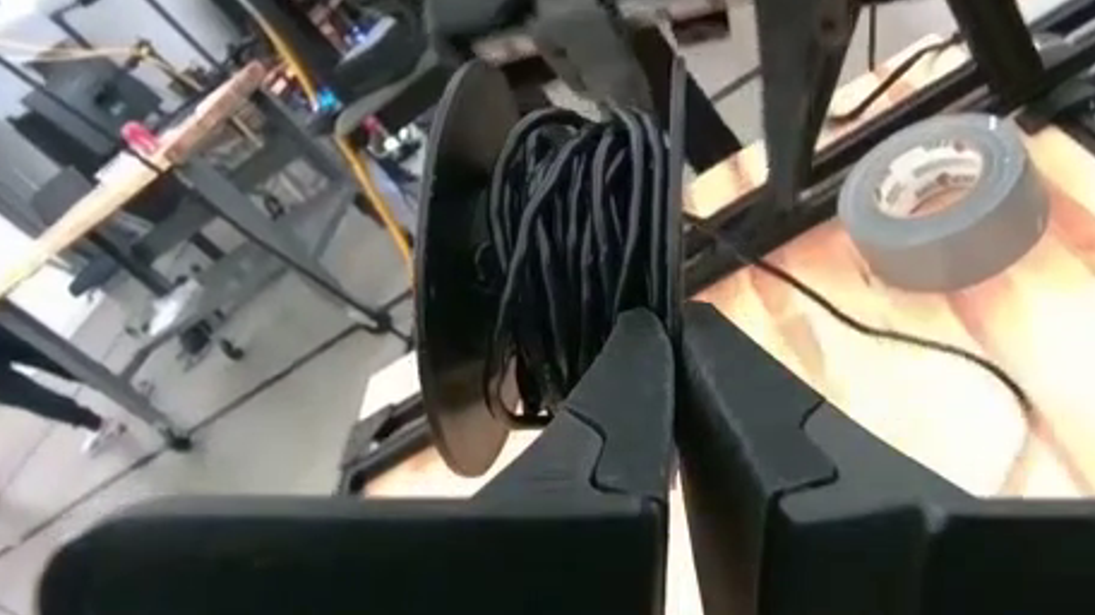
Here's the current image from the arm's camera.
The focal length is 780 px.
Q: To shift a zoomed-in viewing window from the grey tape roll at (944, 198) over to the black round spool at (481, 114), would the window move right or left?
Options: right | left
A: left
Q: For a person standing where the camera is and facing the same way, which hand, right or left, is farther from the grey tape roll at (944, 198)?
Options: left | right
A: left
